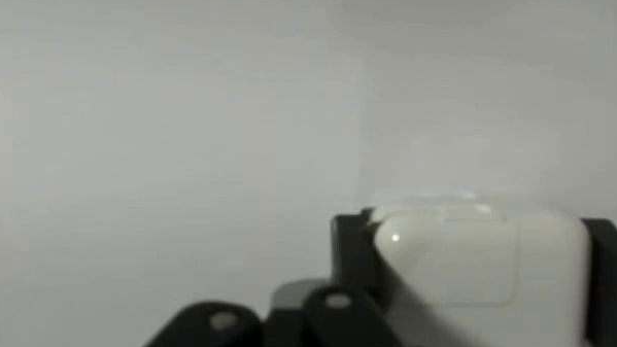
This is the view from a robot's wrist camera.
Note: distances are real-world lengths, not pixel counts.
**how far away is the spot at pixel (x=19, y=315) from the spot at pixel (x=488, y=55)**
0.137 m

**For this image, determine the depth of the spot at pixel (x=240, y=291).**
0.194 m

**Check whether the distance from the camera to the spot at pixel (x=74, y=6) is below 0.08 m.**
no

